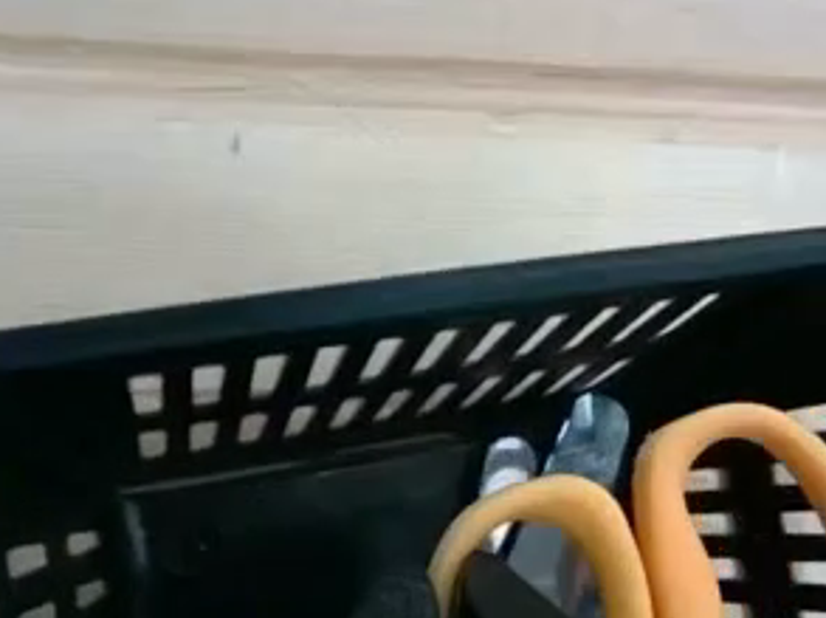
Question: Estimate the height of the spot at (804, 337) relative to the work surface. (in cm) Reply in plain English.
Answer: Measured up from the work surface, the spot at (804, 337) is at 4.3 centimeters.

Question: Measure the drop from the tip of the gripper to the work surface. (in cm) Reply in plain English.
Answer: To bring its tips level with the work surface, the hand must descend 3.6 centimeters.

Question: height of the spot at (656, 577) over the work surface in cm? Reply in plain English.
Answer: Relative to the work surface, the height of the spot at (656, 577) is 4.3 centimeters.

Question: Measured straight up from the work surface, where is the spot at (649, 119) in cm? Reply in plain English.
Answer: The spot at (649, 119) is 0.0 centimeters above the work surface.

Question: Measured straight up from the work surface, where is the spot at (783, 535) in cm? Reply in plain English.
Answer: Measured up from the work surface, the spot at (783, 535) is at 3.4 centimeters.

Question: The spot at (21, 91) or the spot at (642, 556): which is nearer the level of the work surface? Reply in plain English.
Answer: Of the spot at (21, 91) and the spot at (642, 556), the spot at (21, 91) is lower.

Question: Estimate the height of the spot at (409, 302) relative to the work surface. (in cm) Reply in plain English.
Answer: Measured up from the work surface, the spot at (409, 302) is at 5.0 centimeters.

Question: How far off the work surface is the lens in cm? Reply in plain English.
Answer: The camera is 14.2 centimeters above the work surface.

